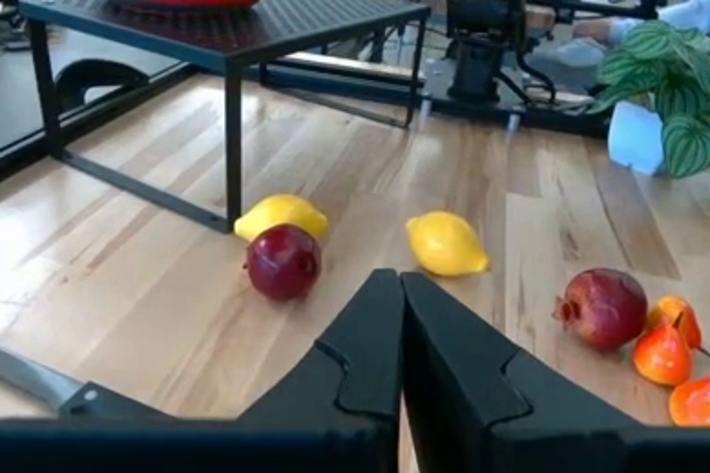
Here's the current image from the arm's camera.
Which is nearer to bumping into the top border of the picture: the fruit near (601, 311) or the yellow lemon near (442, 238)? the yellow lemon
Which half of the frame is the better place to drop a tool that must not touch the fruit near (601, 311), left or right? left
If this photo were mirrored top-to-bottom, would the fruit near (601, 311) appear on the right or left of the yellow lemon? right
